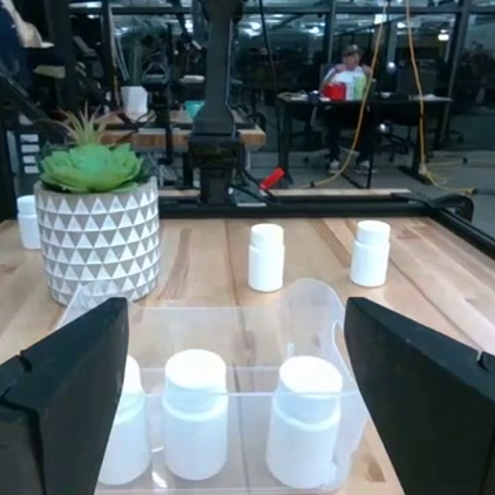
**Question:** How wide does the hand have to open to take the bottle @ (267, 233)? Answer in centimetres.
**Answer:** 3.8 cm

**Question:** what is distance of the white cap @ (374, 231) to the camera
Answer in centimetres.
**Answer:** 50.3 cm

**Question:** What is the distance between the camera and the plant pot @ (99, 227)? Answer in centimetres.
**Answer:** 43.9 cm

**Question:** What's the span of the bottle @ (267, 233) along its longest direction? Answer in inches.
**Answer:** 3.0 in

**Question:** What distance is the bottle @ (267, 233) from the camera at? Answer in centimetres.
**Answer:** 50.0 cm

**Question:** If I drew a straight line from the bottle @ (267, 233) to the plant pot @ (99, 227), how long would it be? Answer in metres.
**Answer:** 0.183 m

